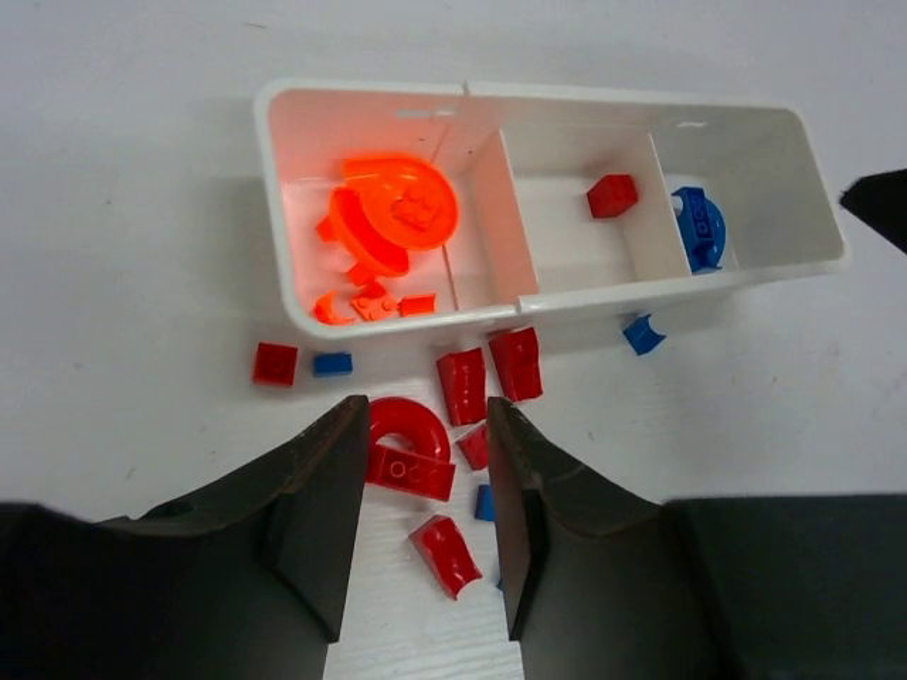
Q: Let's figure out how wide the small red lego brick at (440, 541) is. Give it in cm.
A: 1.7 centimeters
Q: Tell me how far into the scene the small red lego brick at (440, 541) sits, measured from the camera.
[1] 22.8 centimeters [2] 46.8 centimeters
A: [1] 22.8 centimeters
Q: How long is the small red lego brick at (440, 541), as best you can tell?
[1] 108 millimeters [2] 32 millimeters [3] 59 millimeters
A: [2] 32 millimeters
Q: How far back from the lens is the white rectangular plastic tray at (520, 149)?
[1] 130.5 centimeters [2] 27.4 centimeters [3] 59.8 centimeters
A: [2] 27.4 centimeters
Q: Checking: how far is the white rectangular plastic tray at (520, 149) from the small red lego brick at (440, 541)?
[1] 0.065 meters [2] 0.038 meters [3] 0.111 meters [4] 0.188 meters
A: [4] 0.188 meters
